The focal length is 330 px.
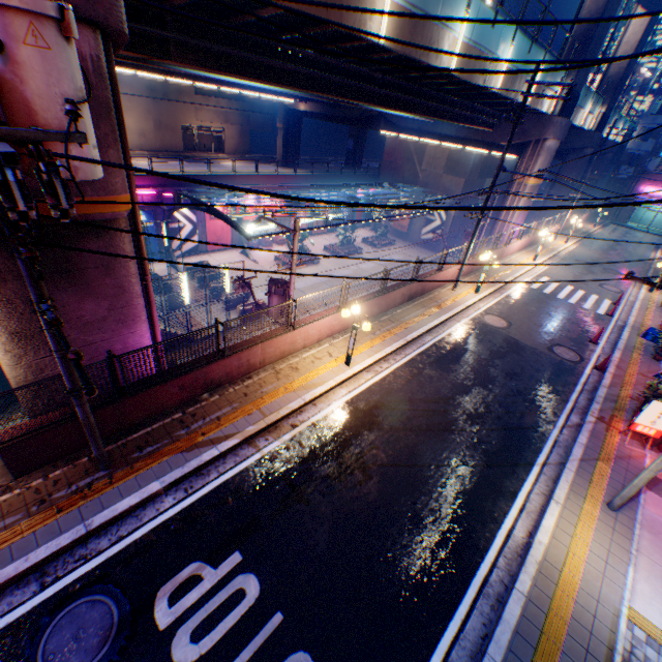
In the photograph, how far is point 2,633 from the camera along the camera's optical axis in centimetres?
516

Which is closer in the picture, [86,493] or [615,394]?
[86,493]

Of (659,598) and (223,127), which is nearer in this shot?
(659,598)

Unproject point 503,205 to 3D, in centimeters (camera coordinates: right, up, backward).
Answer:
(1454, 1061, -2794)

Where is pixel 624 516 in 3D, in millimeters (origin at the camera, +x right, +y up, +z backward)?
(7198, -4558, -8125)

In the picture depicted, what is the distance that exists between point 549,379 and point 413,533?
9161mm

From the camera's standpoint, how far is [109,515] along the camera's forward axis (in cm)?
656

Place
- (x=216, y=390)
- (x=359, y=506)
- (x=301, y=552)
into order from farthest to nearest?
(x=216, y=390), (x=359, y=506), (x=301, y=552)

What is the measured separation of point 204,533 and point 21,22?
790cm

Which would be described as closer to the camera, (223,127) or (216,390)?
(216,390)

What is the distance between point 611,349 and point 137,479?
1961 cm

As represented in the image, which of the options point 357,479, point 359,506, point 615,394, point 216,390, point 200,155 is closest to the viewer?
point 359,506

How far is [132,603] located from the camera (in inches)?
223

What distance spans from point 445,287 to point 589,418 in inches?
377

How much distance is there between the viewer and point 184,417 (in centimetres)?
878

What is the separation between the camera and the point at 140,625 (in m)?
5.46

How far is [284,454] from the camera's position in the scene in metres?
8.51

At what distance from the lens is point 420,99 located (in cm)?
1867

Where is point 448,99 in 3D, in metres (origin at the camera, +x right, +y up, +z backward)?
(7.06, 13.90, -19.91)

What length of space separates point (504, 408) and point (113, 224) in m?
12.4

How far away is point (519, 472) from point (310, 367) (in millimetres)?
6757

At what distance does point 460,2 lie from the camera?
494 inches

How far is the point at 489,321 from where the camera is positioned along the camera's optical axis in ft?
53.7
